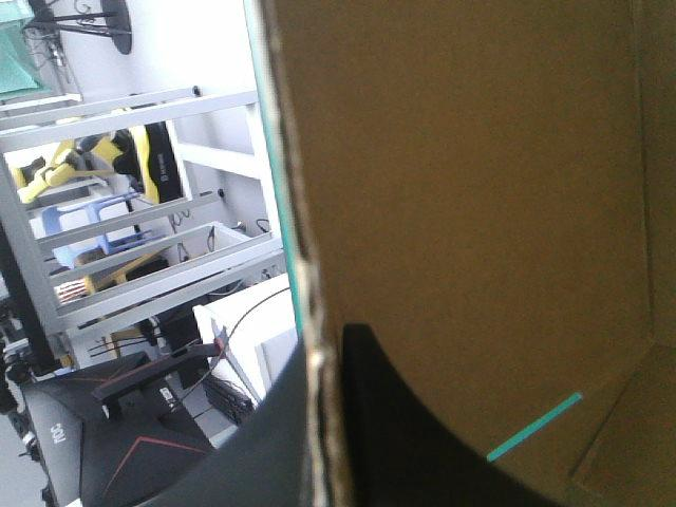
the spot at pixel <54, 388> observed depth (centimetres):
134
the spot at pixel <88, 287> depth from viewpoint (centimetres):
248
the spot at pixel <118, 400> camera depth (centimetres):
128
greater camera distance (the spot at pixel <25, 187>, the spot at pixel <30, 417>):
spot at pixel <25, 187>
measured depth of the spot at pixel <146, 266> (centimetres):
281
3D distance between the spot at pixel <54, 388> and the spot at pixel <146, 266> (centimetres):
151
